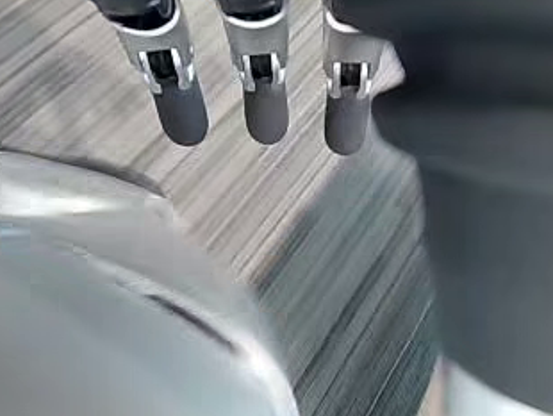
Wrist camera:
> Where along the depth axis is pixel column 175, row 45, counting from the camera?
It's 15 centimeters away.
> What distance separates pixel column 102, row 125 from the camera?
Depth: 67 centimeters.
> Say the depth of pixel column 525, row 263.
That's 7 centimeters.
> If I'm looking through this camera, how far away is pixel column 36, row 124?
Roughly 64 centimeters.
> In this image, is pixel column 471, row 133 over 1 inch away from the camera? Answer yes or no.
Yes
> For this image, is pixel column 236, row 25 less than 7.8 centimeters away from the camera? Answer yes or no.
No
